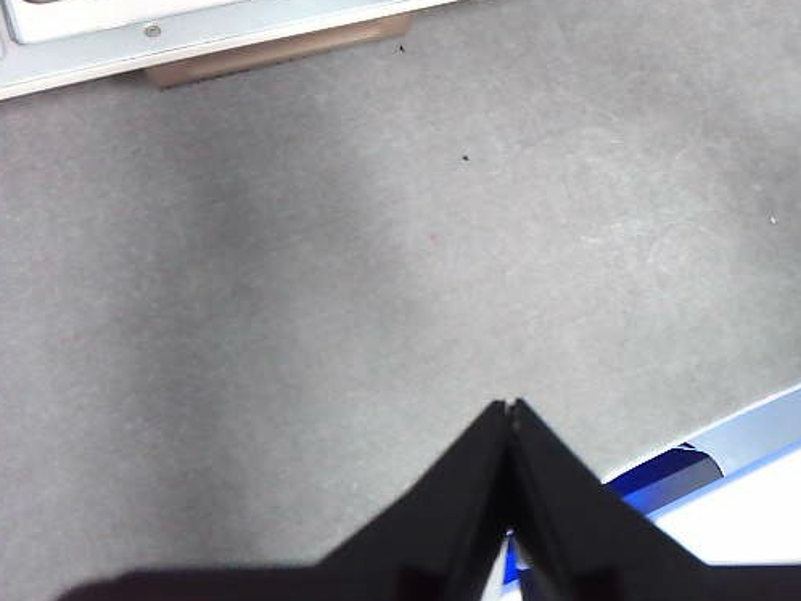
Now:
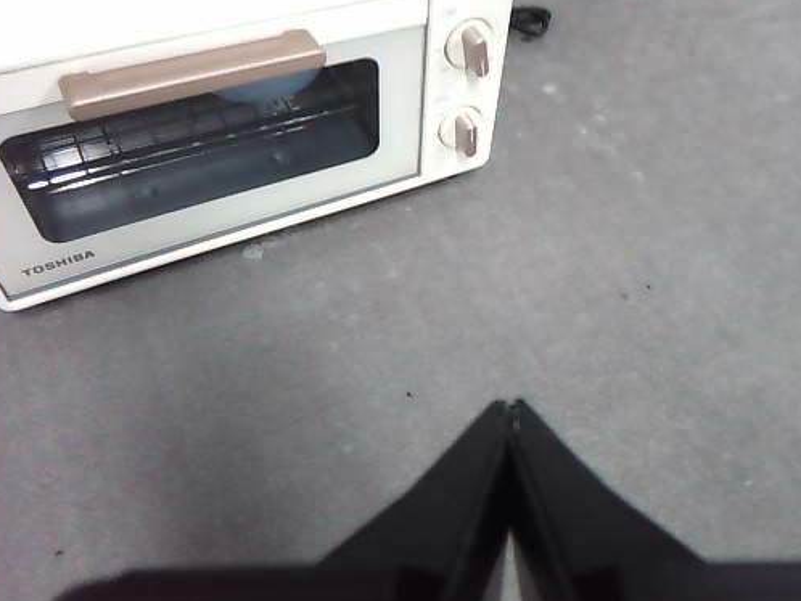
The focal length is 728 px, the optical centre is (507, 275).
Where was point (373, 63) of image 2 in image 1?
out of view
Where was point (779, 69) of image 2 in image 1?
out of view
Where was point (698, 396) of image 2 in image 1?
[743, 113]
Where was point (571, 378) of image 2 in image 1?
[599, 66]
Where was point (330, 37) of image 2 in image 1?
out of view
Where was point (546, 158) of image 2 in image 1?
out of view
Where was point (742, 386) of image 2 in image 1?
[795, 111]
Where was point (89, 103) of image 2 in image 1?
out of view
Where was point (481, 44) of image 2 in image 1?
out of view
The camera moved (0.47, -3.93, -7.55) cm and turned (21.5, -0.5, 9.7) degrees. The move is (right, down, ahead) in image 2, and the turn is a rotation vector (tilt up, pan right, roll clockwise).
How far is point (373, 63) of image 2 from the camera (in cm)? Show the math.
In image 1: out of view, so can't triangulate
Depth by eye ≈ 47.6 cm
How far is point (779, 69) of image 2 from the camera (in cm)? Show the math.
In image 1: out of view, so can't triangulate
Depth by eye ≈ 80.1 cm
